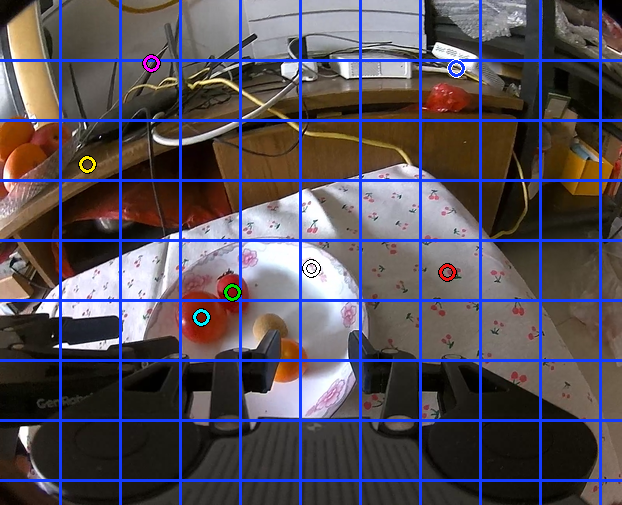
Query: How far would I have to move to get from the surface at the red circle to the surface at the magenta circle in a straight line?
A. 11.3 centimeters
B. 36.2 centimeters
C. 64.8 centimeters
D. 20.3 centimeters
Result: C.
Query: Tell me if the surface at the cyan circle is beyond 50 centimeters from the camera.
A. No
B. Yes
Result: A.
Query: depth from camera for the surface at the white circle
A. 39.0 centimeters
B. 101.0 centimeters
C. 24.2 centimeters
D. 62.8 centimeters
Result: C.
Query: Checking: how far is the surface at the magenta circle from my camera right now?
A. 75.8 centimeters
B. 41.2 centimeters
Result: B.
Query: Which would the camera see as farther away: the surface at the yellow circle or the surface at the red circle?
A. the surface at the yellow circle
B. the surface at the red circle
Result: A.
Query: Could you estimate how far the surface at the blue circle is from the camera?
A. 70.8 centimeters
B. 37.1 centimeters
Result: B.
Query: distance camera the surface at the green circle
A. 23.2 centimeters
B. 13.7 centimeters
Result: A.
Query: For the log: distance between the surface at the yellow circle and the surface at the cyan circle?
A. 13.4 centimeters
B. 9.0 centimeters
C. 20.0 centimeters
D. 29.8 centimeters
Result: D.
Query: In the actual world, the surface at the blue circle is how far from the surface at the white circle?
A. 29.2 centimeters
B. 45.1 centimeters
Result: B.
